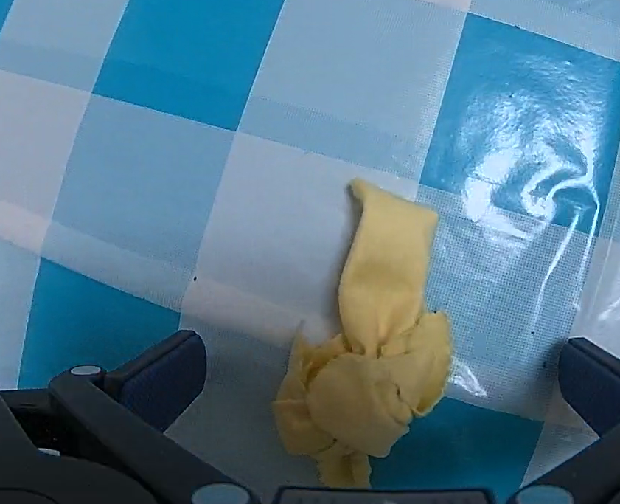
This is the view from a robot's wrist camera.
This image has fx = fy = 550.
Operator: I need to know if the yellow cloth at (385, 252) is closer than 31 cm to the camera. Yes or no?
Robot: yes
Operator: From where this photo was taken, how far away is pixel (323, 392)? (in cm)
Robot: 12.3 cm
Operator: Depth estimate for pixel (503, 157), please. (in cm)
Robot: 15.2 cm
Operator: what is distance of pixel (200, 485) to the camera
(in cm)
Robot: 6.5 cm
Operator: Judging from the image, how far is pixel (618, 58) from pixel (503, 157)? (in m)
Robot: 0.053 m
